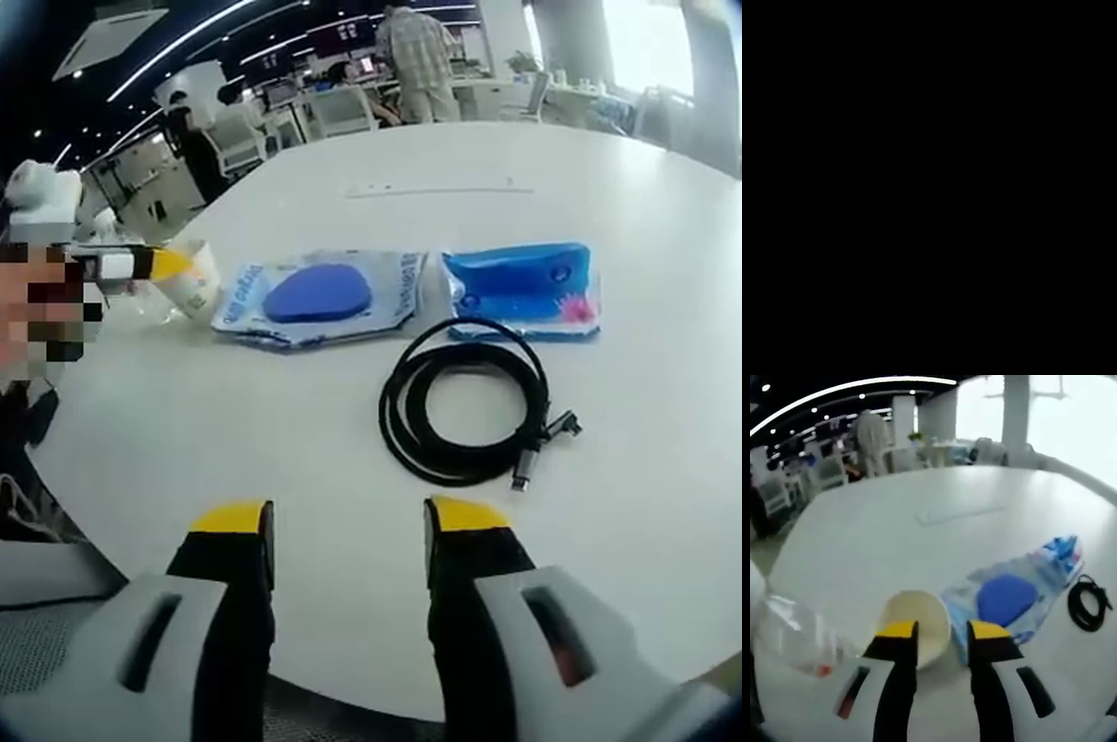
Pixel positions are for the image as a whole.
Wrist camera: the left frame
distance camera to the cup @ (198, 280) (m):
0.294
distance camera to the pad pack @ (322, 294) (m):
0.299
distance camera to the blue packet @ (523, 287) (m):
0.241
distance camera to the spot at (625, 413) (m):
0.171
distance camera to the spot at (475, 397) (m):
0.211
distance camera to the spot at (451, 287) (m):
0.242
